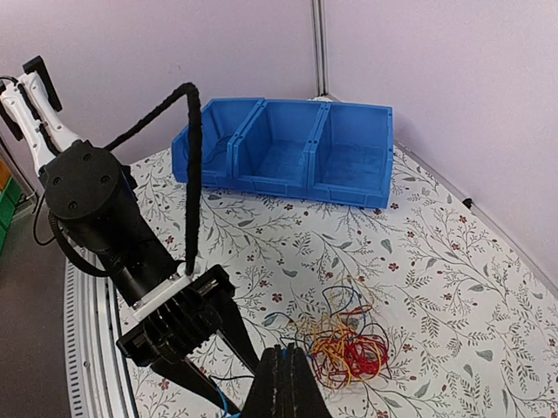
The range from the camera to the spot at 142,168 is 30.0 inches.
Looking through the camera, the spot at 288,184 is about 22.1 inches away.
The camera depth at the spot at 366,252 is 19.6 inches.
Measured from the camera, the spot at 255,58 sits behind the spot at 304,289 by 13.7 inches.
The distance separating the spot at 288,184 and the spot at 304,289 is roughly 7.9 inches.
Along the camera's viewing axis, the spot at 474,326 is 14.6 inches out.
